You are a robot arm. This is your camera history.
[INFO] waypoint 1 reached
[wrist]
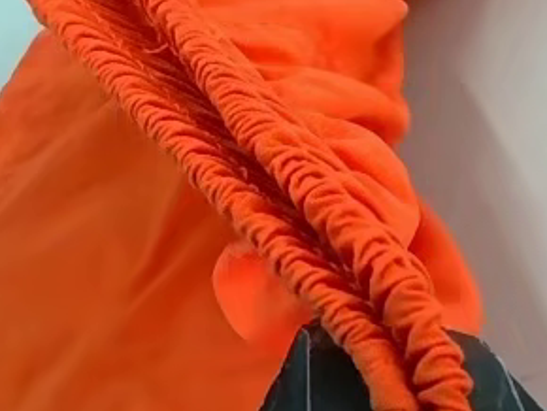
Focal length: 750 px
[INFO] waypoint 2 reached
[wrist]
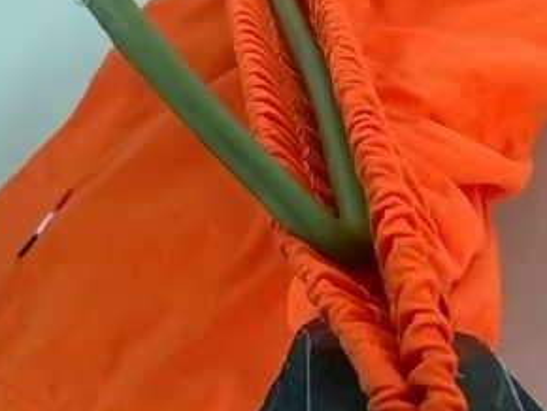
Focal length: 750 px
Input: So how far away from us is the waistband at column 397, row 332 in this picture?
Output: I'd say 6.9 cm.
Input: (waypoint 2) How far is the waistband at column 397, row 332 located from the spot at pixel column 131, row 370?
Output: Looks like 15.3 cm.
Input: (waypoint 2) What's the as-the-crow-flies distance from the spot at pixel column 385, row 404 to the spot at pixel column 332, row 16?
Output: About 6.2 cm apart.
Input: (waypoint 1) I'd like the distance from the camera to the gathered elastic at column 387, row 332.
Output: Depth: 6.9 cm.
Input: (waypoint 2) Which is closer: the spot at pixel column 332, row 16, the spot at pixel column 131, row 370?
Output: The nearer one is the spot at pixel column 332, row 16.
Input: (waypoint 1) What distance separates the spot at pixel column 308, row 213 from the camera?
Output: The spot at pixel column 308, row 213 sits about 7.6 cm away.
